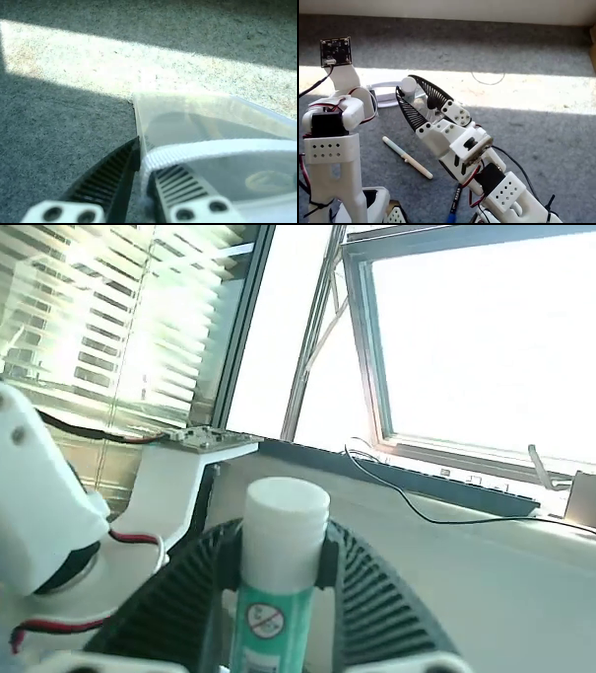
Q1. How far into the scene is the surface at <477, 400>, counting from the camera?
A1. 888 mm

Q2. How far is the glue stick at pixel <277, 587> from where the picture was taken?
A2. 114 mm

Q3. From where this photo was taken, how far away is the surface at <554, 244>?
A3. 678 mm

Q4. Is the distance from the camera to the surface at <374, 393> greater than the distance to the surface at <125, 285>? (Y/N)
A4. Y

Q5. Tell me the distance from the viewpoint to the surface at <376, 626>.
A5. 86 mm

